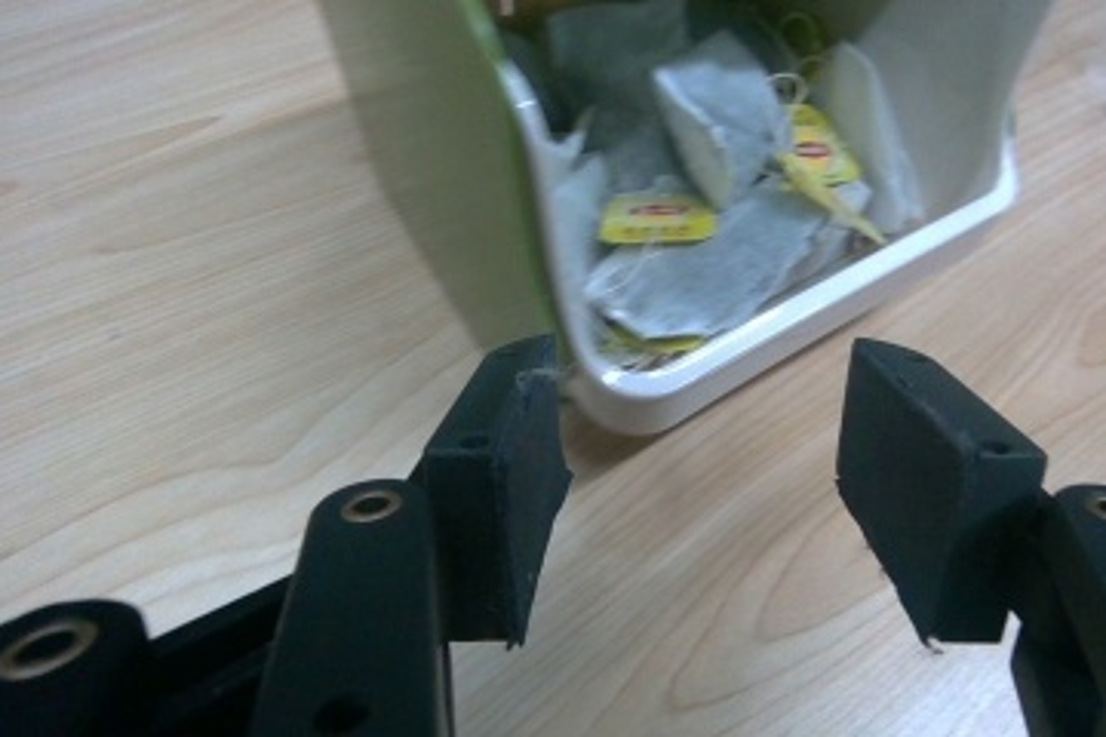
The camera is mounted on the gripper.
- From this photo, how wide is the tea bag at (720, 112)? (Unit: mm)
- 27 mm.
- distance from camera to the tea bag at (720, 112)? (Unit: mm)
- 162 mm.
